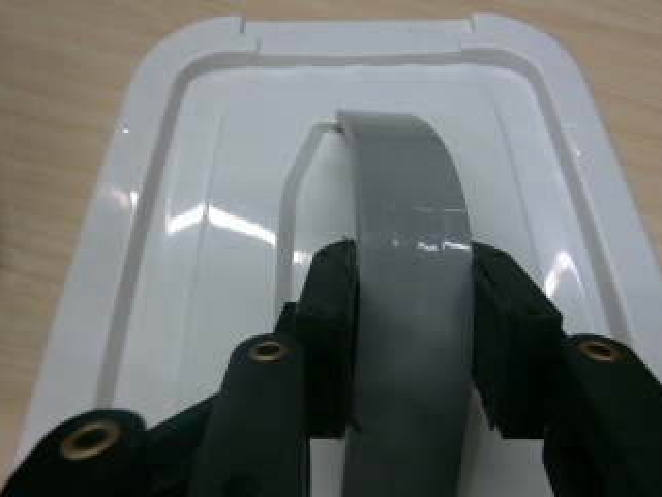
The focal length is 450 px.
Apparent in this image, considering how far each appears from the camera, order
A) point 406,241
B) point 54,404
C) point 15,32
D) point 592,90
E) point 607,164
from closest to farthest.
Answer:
point 406,241 → point 54,404 → point 607,164 → point 592,90 → point 15,32

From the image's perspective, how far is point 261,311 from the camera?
0.449 ft

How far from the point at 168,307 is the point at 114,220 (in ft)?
0.13

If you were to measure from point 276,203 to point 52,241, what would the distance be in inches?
2.87

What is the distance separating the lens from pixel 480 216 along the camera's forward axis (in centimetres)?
14.8

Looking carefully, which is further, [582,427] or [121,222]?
[121,222]

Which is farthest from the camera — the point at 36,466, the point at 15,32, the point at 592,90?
the point at 15,32

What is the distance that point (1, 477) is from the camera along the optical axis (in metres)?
0.12

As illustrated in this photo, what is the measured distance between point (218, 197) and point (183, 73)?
0.06 m

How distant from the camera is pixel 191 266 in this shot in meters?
0.14

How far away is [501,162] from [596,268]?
0.05 meters

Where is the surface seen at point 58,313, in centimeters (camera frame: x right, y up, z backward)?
(-8.1, -2.0, -14.1)

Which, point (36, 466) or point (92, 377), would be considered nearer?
point (36, 466)

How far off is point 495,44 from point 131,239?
6.26 inches

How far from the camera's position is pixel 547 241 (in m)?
0.14

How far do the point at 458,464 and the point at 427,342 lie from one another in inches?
0.93

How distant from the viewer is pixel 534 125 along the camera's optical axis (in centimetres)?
16.4

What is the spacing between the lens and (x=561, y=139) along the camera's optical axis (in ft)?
0.52

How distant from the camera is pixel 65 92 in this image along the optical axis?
18.4 cm

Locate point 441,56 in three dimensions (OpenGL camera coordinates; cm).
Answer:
(4.5, 7.8, -17.9)

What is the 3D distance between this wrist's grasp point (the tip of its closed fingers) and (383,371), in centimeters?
3.5

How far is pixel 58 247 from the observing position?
0.15 m

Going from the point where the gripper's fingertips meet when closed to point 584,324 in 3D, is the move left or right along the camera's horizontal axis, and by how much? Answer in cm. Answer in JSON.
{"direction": "right", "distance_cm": 5.8}

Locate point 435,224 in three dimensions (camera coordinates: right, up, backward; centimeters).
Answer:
(2.1, 0.5, -9.0)

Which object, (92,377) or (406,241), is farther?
(92,377)

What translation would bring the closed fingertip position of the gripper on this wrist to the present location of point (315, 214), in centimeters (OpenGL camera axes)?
(-2.3, 1.8, -4.0)

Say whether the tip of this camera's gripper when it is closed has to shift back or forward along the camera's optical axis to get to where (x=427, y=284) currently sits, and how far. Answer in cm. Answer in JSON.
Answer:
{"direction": "back", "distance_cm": 2.6}
